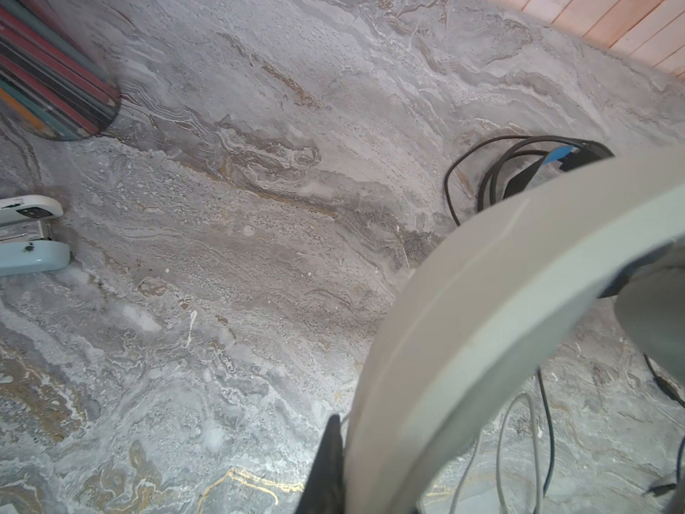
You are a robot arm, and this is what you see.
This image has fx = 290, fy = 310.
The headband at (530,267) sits 0.047 metres from the camera.
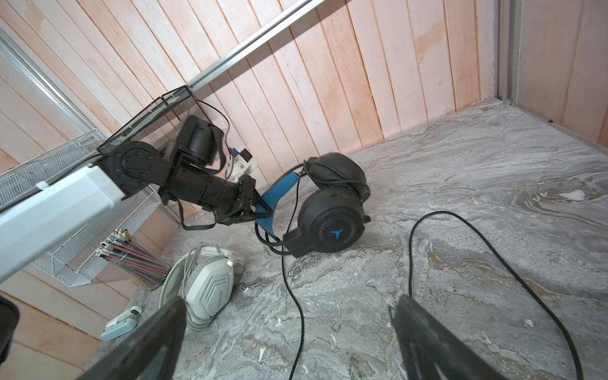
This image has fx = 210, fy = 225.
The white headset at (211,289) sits 0.403 metres from the camera.
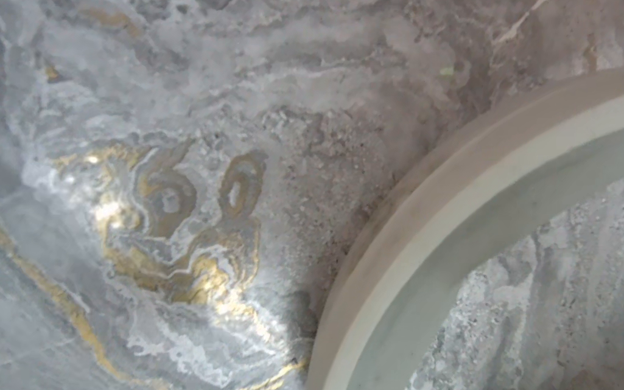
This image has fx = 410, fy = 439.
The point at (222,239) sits 0.123 metres from the camera.
